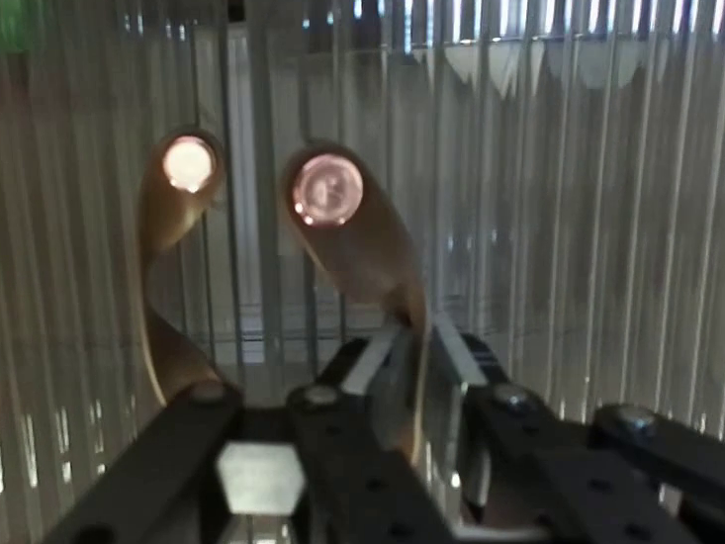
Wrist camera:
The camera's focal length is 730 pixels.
range to the spot at (171, 510) ... 9.4 centimeters
3D dist the spot at (171, 510) to the spot at (197, 474) ... 0.8 centimeters
sensor-to-spot at (375, 414) distance ... 12.7 centimeters
larger camera distance the spot at (197, 474) or the spot at (537, 28) ... The spot at (537, 28)
farther of the spot at (50, 166) and the spot at (395, 342) ... The spot at (50, 166)
